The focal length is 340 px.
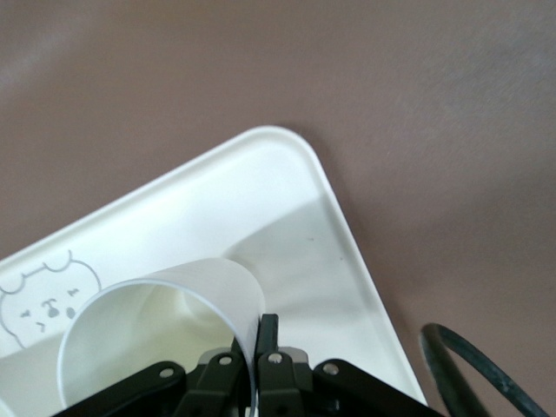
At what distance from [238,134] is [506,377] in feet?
0.71

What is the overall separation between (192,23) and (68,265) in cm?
19.4

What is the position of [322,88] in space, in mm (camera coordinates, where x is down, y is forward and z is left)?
(-74, 203, -26)

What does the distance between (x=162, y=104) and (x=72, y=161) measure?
8.5 centimetres

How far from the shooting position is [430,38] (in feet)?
0.61

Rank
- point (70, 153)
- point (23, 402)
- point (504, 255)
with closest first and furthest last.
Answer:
1. point (504, 255)
2. point (70, 153)
3. point (23, 402)

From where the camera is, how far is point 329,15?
0.649ft

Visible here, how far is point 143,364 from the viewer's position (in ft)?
0.53

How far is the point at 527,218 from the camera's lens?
185 mm

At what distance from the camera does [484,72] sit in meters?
0.18

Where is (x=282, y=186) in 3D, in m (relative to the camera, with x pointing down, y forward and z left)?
(-0.015, 0.209, -0.002)

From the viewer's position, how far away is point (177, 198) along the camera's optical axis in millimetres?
225

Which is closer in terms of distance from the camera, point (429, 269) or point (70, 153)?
point (429, 269)

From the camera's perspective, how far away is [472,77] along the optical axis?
0.605 feet

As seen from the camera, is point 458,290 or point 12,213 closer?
point 458,290

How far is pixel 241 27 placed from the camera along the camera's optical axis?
210 mm

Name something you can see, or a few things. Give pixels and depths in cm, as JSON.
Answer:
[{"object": "tray", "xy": [261, 191], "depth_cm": 21.2}]

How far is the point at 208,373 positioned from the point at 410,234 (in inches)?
5.56
